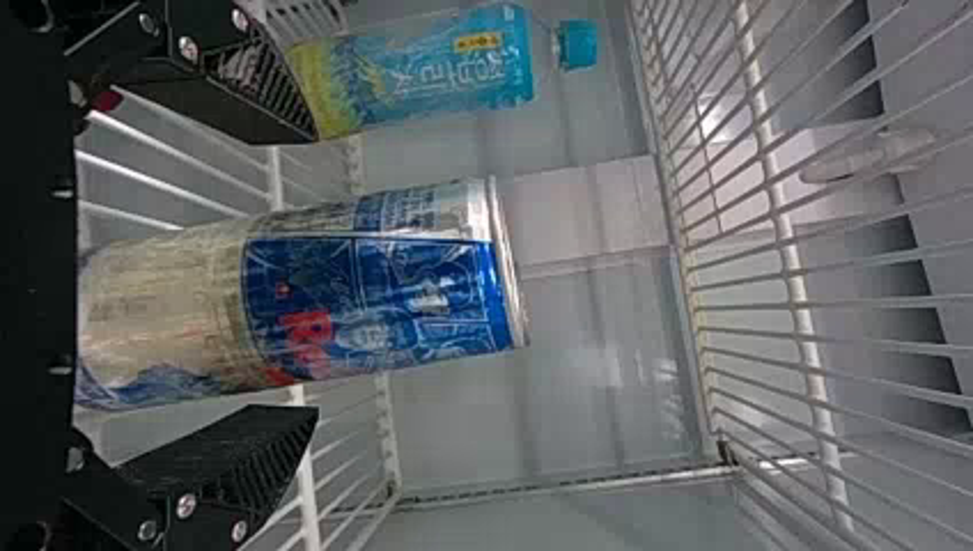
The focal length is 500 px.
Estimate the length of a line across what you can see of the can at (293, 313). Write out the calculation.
True span ≈ 4.8 cm
Endpoints: (277, 215), (305, 380)
Span in pixels = √((305 - 277)² + (380 - 215)²) = 167 px
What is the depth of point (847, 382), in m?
0.43
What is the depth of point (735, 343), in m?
0.44
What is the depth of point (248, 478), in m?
0.13
